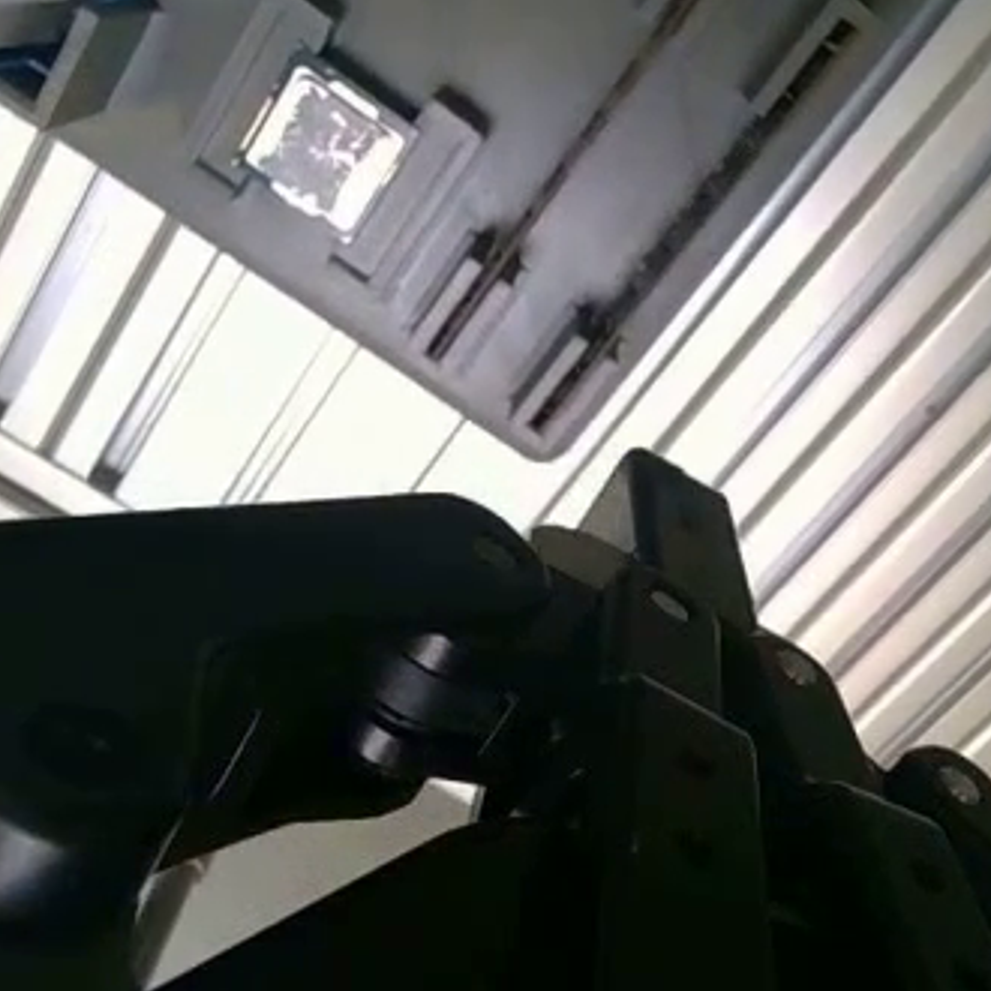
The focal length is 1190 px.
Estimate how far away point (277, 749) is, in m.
0.103
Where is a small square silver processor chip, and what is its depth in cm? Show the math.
Position in the image: (325, 145)
Endpoints: (265, 107), (382, 185)
Apparent size = √((382 - 265)² + (185 - 107)²) = 141 px
Real size ≈ 3.6 cm
Depth = focal length × real size / apparent size = 1190 × 3.6 / 141 = 30.4 cm
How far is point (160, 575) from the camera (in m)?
0.091
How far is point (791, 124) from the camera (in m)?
0.315
